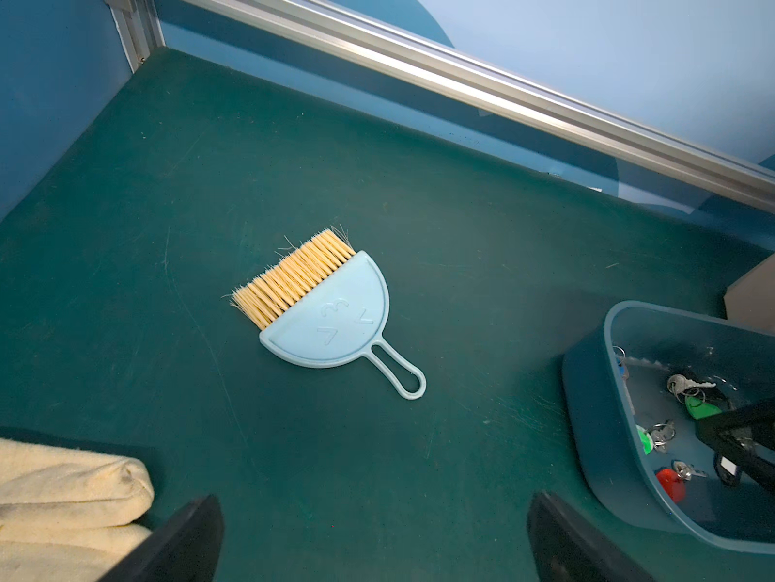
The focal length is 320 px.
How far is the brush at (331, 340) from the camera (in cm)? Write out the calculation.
True size: about 9.1 cm
Edge pixels: (298, 365), (388, 297)
Size in the image = sqrt((388 - 298)^2 + (365 - 297)^2) = 113 px
Depth = focal length * true size / size in the image = 320 * 9.1 / 113 = 25.8 cm
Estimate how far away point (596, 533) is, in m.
0.067
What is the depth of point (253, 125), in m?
0.348
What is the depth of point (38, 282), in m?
0.227
